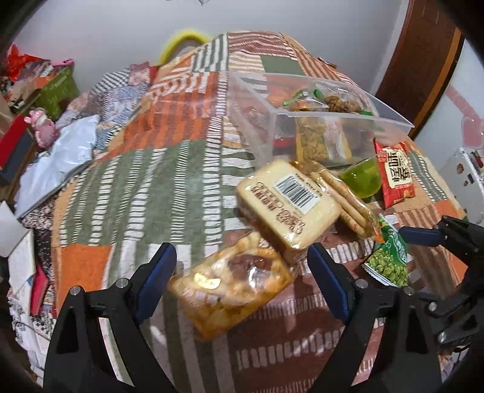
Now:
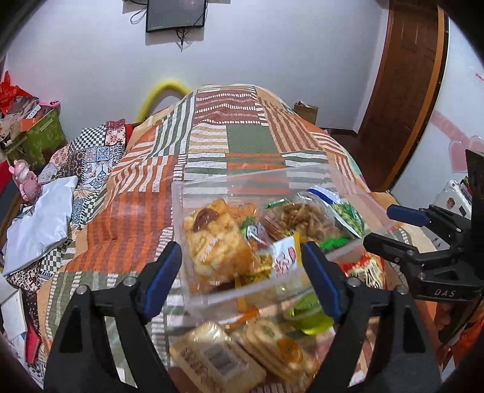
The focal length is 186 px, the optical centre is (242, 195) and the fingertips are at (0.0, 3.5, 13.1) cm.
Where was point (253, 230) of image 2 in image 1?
[308, 95]
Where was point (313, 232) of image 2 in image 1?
[353, 112]
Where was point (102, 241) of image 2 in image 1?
[144, 132]
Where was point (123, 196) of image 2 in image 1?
[169, 97]
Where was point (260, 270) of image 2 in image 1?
[317, 126]
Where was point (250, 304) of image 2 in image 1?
[307, 159]
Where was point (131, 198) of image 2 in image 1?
[177, 98]
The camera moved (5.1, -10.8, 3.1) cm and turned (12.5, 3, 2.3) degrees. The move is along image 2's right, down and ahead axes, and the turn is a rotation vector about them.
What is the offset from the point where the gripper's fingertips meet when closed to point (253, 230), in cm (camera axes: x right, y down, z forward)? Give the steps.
Match in image 1: (308, 95)
Lens distortion: too large to triangulate
Depth by eye ≈ 17.5 cm
Right of the camera = (x - centre x) × depth / focal length = (253 - 242) × 17.5 / 186 = 1.0 cm
Down from the camera = (y - centre y) × depth / focal length = (230 - 195) × 17.5 / 186 = 3.3 cm
Offset = (right, down, depth) - fingertips = (1.0, 3.3, 17.5) - (0.0, 3.5, 13.1) = (1.0, -0.2, 4.4) cm
Between the fingers? no
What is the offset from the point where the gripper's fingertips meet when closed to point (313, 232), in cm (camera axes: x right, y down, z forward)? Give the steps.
Match in image 1: (353, 112)
Lens distortion: too large to triangulate
Depth by eye ≈ 18.3 cm
Right of the camera ≈ 7.4 cm
Down from the camera ≈ 3.9 cm
Offset = (right, down, depth) - fingertips = (7.4, 3.9, 18.3) - (0.0, 3.5, 13.1) = (7.4, 0.4, 5.2) cm
Between the fingers? no
